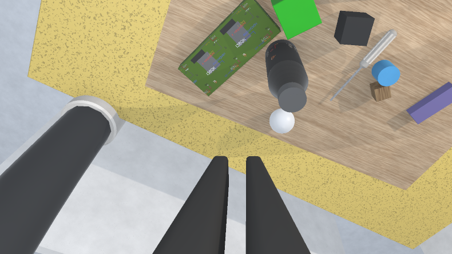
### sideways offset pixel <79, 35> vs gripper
237 mm left

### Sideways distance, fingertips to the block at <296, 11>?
63 mm right

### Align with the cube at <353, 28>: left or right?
right

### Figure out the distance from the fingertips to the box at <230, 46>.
318 mm

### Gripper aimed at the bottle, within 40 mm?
no

